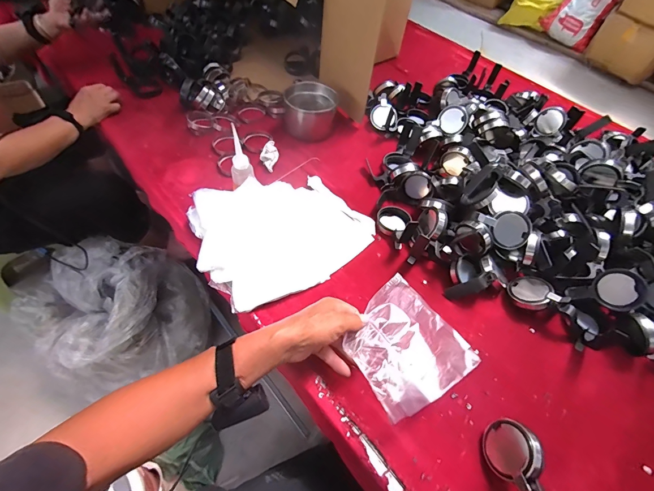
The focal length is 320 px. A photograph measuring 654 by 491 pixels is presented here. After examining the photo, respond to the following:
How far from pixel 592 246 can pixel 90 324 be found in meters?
1.29

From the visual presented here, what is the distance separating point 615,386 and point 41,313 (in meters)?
1.45

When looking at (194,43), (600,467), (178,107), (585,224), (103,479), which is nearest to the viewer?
(103,479)

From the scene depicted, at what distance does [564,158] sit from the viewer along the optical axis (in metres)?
0.69

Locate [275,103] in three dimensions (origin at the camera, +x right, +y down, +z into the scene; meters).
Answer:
(-0.145, -0.404, 0.908)

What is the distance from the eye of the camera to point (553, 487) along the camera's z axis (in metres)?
0.43

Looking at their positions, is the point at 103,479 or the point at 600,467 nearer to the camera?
the point at 103,479

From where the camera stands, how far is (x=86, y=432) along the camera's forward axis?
12.36 inches

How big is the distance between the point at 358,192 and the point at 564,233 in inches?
16.61

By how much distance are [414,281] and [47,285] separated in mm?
1165

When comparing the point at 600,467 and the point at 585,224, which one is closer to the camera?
the point at 600,467

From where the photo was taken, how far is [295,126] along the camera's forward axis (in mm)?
813

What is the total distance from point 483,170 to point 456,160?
0.20 m

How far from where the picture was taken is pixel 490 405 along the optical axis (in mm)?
489

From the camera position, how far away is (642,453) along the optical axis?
18.82 inches

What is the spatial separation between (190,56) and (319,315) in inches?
36.63

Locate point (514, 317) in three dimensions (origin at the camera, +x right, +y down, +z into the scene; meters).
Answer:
(0.342, 0.131, 0.582)

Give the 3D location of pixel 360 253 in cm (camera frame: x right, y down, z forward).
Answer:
(6.5, 1.6, 62.4)

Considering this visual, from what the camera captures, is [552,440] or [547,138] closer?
[552,440]

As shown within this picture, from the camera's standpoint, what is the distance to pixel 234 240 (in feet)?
1.92

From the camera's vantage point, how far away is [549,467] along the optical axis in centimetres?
45.2

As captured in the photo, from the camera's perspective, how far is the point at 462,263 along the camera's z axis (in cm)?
61.9

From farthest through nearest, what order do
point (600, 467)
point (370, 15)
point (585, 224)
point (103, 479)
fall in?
point (370, 15), point (585, 224), point (600, 467), point (103, 479)
